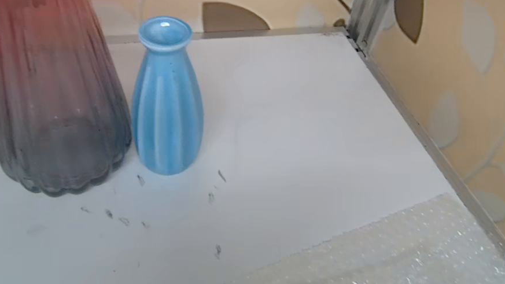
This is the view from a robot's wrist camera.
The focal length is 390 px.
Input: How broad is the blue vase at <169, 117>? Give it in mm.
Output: 51mm
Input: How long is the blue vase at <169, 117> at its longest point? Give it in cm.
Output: 13cm
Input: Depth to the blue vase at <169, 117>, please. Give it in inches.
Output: 12in
